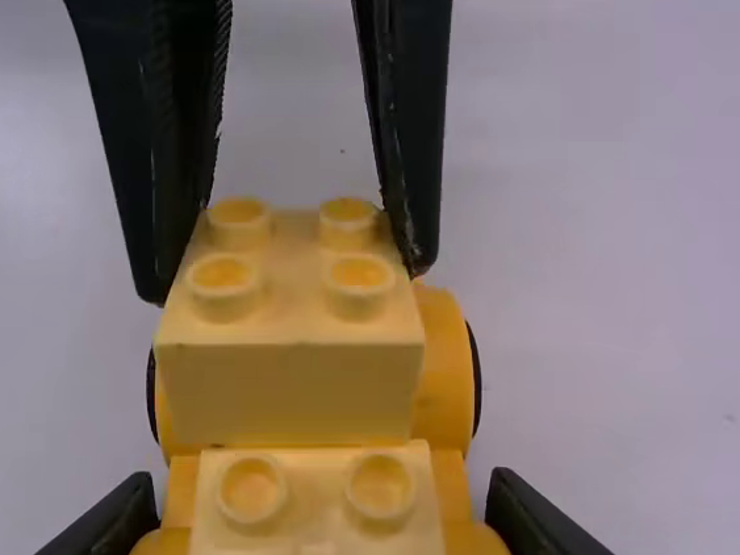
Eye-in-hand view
1. If this image were mirrored left-to-right, would the yellow block at (291,333) then be to the left or right of the dark wheel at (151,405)?
left
2. A gripper sweeps horizontally across the image from the left edge to the right edge. Which does it pass first, the yellow block at (291,333) or the dark wheel?
the dark wheel
